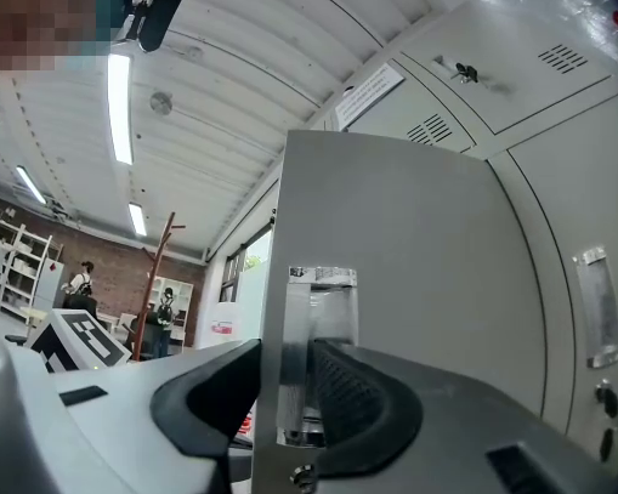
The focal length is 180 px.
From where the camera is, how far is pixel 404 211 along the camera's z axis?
0.446ft

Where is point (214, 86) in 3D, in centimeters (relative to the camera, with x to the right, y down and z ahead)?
(-76.7, -139.5, 114.8)

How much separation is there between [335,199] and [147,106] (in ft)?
7.560

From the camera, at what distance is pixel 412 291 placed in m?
0.120

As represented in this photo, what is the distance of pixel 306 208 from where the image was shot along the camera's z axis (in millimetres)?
134

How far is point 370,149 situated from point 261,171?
7.471 ft

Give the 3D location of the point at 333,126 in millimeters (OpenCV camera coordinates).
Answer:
(81, -365, 505)

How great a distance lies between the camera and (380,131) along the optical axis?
348mm

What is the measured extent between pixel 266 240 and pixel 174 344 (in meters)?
3.259

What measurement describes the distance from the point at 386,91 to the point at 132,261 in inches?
209.29

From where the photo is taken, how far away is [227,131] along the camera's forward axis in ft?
5.205

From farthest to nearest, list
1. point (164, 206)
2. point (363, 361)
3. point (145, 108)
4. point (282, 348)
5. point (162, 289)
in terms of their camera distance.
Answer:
point (162, 289) > point (164, 206) > point (145, 108) > point (282, 348) > point (363, 361)

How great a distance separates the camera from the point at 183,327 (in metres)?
3.414

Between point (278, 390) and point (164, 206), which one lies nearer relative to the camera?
point (278, 390)

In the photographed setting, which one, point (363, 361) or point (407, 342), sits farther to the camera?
point (407, 342)

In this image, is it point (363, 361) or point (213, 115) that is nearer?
point (363, 361)

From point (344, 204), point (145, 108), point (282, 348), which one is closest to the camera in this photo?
point (282, 348)

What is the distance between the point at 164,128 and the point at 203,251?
3.372m

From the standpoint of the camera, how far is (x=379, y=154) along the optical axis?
0.496 feet

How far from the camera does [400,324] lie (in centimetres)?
11.4

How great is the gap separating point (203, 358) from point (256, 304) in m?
2.438

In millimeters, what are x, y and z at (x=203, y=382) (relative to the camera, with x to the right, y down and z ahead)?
(-37, 50, 50)

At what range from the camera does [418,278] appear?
0.122 m
